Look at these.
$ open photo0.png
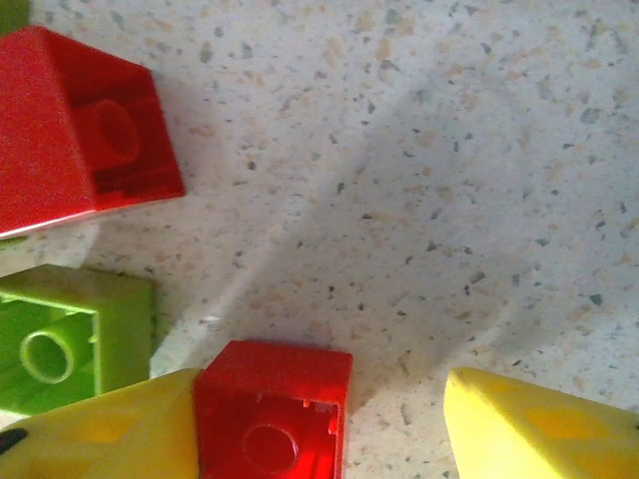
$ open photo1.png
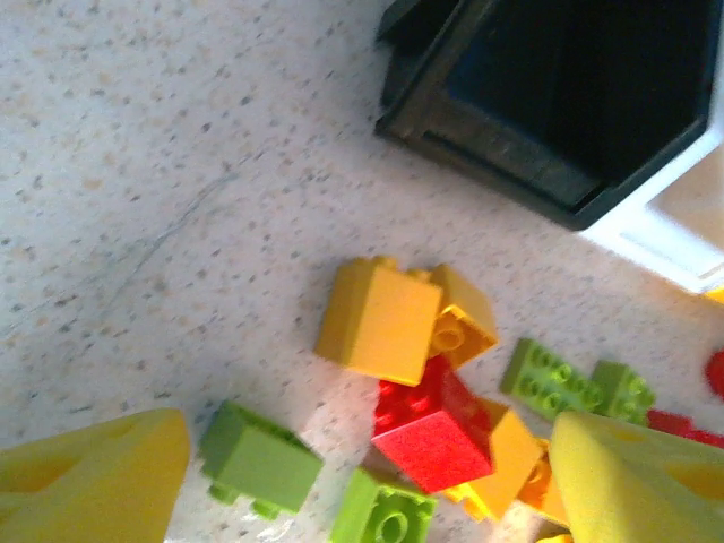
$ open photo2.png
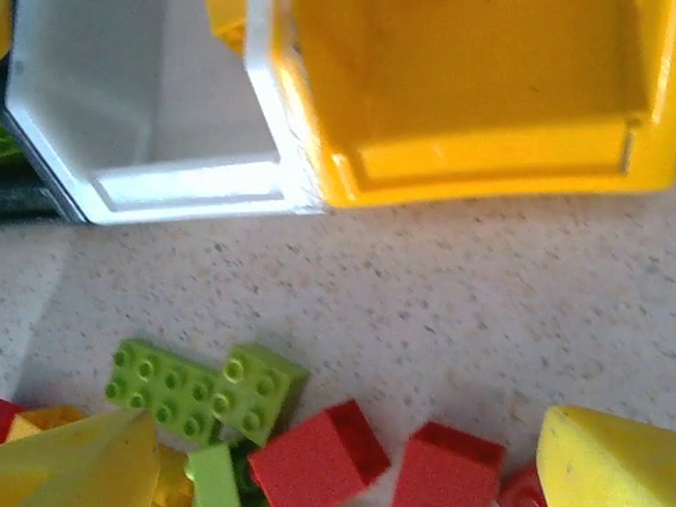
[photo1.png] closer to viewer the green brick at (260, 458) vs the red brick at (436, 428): The green brick
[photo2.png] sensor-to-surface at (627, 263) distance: 7.9 in
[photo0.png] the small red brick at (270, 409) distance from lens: 3.3 in
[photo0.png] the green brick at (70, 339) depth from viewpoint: 3.5 in
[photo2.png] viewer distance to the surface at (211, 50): 10.9 in
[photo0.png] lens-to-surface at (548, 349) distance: 3.6 in
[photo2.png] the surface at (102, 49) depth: 9.8 in
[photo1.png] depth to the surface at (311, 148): 7.1 in
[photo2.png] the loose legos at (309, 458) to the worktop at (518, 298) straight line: 3.9 in
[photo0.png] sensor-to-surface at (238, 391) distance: 3.2 in
